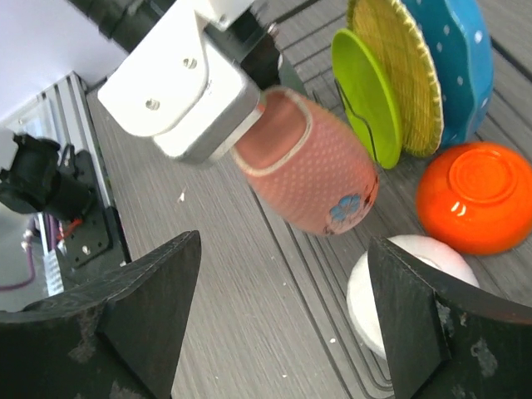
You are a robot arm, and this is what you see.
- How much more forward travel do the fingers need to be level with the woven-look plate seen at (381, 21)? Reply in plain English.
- Along the tool axis, the woven-look plate seen at (381, 21) sits beyond the tool tip by 0.269 metres.
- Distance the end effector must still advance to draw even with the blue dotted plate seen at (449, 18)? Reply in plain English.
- The along-axis distance from the fingertips to the blue dotted plate seen at (449, 18) works out to 0.190 metres.
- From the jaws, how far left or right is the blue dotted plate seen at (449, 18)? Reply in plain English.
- The side offset from the fingertips to the blue dotted plate seen at (449, 18) works out to 0.121 metres to the right.
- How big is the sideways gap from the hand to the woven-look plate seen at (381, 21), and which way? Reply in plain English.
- Lining my fingers up with the woven-look plate seen at (381, 21) takes a sideways move of 0.091 metres to the right.
